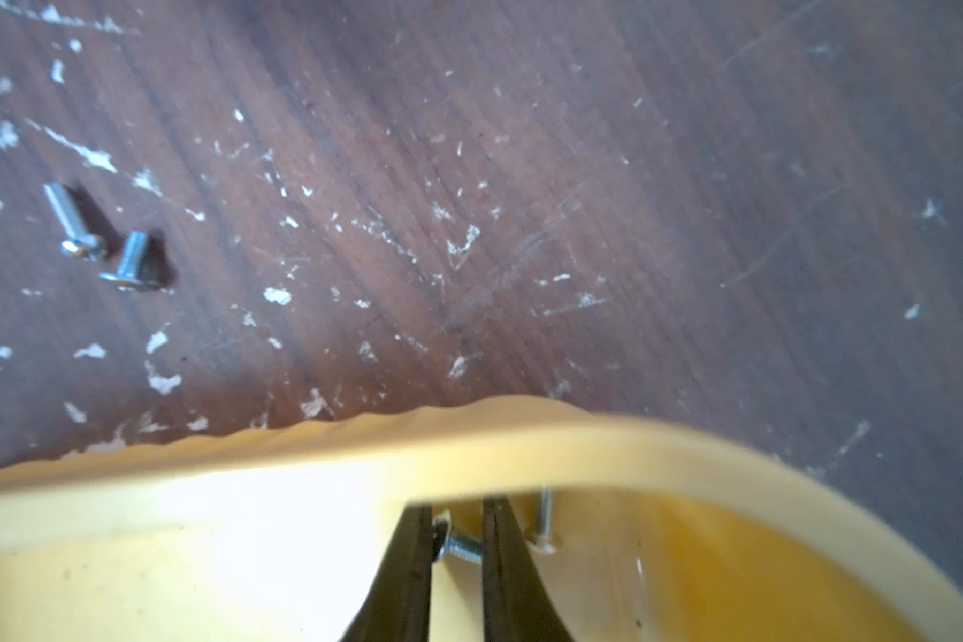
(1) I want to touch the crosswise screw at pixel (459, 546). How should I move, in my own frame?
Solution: right 0.2 centimeters / down 0.8 centimeters / back 0.1 centimeters
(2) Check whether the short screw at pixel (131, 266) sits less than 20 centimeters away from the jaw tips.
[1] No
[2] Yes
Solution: 2
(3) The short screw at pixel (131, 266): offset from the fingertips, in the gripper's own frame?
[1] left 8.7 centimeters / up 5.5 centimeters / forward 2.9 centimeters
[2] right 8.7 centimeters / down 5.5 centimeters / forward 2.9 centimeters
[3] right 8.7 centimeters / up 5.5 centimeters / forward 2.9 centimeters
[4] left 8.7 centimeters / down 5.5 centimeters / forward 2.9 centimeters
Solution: 1
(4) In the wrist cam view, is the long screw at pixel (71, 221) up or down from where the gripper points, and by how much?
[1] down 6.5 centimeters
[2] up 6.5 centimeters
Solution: 2
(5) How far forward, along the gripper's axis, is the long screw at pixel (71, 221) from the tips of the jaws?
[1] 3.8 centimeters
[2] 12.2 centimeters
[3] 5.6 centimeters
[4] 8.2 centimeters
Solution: 1
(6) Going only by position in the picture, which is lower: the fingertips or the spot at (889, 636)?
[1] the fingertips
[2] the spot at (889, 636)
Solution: 2
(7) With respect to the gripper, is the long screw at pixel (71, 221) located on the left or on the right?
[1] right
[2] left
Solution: 2
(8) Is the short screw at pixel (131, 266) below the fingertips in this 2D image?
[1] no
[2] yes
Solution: 1
